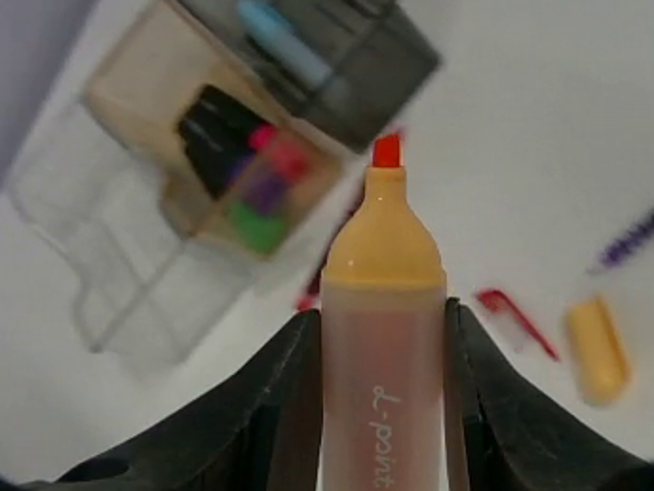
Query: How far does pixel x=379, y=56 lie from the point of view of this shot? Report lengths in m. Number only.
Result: 0.382
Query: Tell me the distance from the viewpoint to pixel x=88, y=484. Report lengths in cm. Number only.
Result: 6.9
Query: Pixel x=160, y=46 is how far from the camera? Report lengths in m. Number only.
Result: 0.488
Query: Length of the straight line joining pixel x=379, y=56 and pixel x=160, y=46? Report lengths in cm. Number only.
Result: 17.1
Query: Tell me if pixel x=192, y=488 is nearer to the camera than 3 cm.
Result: no
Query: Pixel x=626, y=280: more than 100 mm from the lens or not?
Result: yes
